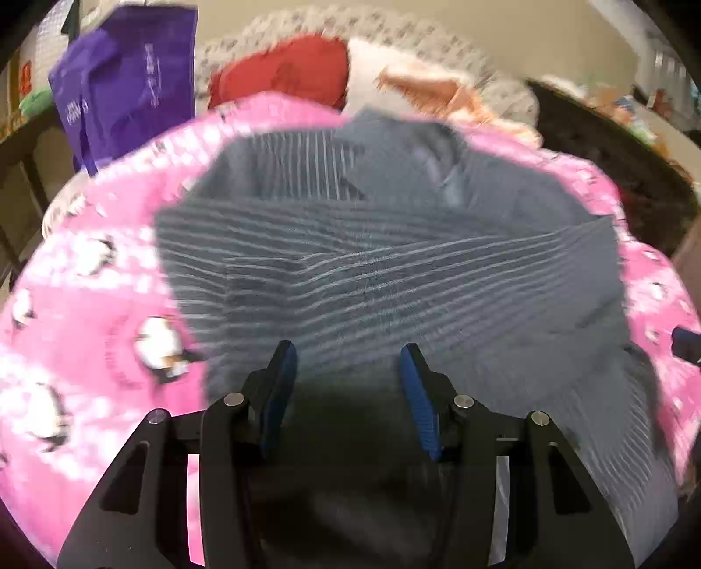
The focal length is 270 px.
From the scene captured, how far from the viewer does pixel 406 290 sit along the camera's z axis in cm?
15.5

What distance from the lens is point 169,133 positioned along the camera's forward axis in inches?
9.50

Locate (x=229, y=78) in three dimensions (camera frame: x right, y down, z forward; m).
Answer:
(-0.329, -0.579, 0.529)

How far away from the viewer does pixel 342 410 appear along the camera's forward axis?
0.381ft

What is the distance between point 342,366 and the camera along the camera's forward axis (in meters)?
0.129

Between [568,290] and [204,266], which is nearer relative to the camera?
[204,266]

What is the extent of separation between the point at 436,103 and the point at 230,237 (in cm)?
67.8

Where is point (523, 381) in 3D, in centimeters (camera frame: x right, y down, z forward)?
(10.7, 5.8, 13.2)

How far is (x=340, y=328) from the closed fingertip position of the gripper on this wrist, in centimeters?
1.6

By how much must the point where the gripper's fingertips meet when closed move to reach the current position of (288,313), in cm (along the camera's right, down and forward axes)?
(-3.1, -2.1, 1.0)

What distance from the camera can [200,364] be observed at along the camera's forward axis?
0.134 m

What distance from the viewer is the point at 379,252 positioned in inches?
6.40

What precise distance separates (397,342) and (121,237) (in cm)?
23.1

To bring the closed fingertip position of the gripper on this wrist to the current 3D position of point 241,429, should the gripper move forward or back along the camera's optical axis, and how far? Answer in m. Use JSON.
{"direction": "back", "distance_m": 0.064}

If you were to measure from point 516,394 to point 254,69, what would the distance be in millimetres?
844

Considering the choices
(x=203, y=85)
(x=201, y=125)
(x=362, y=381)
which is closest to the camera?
(x=362, y=381)

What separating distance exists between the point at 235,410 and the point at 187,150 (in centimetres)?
26.5

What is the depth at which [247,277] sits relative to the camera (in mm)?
141

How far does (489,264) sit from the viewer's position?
0.173m

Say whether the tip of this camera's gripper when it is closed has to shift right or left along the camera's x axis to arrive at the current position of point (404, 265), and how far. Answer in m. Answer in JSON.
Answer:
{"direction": "right", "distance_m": 0.034}

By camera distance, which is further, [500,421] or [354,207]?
[354,207]

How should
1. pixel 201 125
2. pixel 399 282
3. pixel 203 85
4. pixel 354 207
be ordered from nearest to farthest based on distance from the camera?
1. pixel 399 282
2. pixel 354 207
3. pixel 201 125
4. pixel 203 85

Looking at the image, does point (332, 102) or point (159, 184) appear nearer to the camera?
point (159, 184)

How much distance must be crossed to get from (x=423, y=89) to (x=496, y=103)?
0.409 m

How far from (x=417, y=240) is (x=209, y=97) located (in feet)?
2.648

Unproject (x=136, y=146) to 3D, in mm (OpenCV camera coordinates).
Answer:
(-389, -258, 330)

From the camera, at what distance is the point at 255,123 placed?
236 mm
